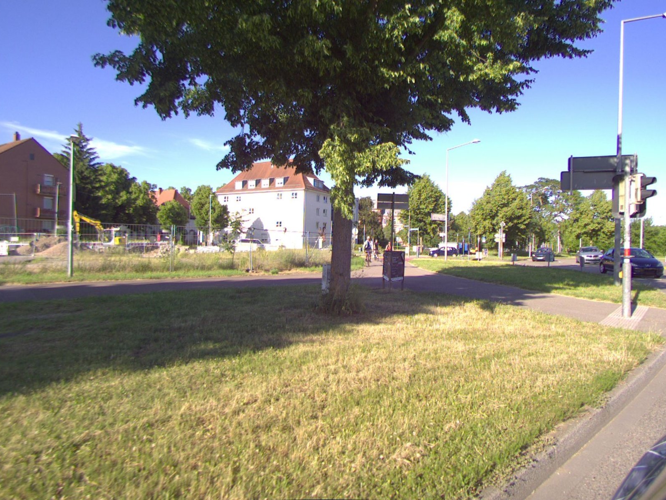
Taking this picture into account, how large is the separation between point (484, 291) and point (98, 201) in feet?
264

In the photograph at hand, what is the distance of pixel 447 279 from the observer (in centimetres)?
1738

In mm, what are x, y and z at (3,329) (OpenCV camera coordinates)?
(-5269, 1220, 6564)

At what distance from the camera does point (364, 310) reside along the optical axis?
810 cm

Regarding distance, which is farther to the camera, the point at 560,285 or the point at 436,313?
the point at 560,285

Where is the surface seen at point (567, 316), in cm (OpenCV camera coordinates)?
(473, 128, 840)

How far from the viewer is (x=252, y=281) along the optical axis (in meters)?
14.3

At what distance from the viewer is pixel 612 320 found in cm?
853

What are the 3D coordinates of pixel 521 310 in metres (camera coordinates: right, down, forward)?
(4.04, 1.25, 8.92)

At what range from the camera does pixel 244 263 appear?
2039cm

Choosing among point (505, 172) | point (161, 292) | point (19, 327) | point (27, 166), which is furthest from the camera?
point (505, 172)

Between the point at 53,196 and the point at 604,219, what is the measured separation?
266 ft

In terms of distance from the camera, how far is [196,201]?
7431 cm

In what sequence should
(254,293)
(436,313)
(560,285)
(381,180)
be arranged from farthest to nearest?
(560,285) > (381,180) > (254,293) > (436,313)

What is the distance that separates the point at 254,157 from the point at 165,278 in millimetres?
7135

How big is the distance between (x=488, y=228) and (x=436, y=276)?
4638 cm

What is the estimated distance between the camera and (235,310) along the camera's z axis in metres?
8.00

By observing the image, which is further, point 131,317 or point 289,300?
point 289,300

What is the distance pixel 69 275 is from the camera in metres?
13.0

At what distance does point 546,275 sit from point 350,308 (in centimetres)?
1501

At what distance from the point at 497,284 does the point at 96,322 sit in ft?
44.4

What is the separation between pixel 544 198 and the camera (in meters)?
78.5

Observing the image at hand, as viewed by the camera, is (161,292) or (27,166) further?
(27,166)
